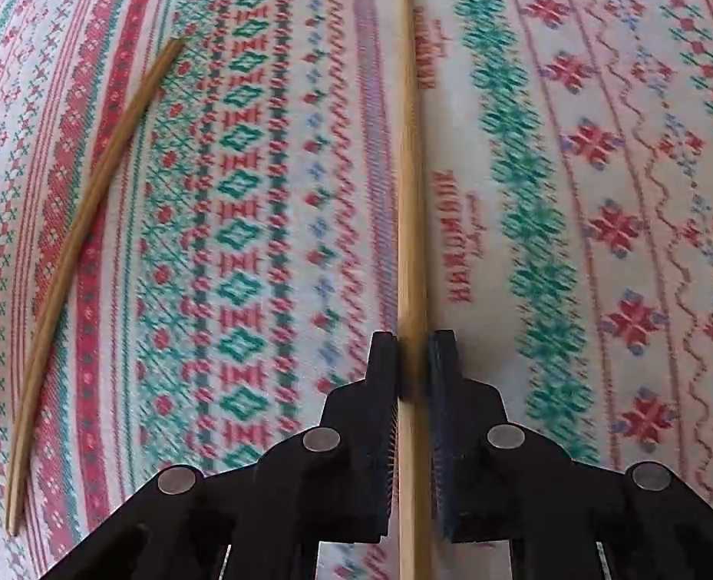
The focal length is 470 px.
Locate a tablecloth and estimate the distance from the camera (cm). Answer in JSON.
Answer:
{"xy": [580, 91], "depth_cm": 13.2}

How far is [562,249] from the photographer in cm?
12.5

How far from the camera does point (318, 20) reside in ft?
0.53

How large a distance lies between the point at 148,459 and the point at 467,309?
0.12m

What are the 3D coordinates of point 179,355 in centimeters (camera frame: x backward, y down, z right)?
(-14.8, 2.3, -5.9)

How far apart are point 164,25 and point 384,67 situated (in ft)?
0.37

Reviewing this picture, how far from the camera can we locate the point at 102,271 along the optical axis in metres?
0.16

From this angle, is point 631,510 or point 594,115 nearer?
point 631,510

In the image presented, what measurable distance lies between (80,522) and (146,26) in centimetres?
21.7

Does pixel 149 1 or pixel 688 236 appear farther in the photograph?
pixel 149 1

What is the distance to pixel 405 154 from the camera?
5.49 inches

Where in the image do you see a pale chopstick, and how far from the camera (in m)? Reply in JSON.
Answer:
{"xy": [407, 167], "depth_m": 0.138}

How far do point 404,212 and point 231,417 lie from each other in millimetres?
82

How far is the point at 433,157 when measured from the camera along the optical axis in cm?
14.0

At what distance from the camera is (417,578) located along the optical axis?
0.373 ft

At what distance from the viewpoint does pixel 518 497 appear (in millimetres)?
67

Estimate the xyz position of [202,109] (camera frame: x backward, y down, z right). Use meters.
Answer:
(-0.164, -0.067, -0.061)

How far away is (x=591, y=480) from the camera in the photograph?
0.234 feet

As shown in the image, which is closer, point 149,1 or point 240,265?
point 240,265
